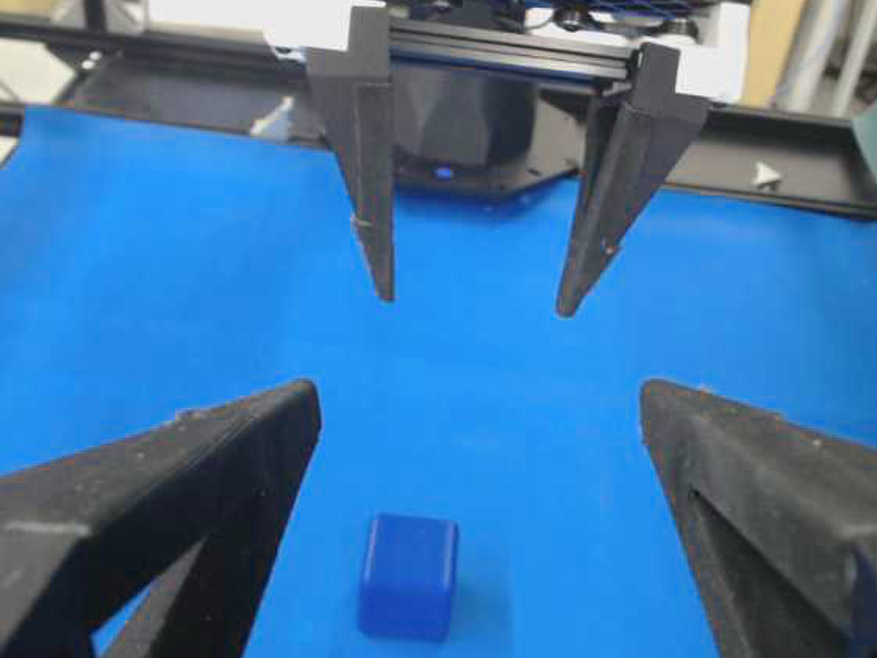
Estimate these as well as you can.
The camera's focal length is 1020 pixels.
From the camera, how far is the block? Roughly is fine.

17 in.

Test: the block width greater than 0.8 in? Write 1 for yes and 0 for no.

1

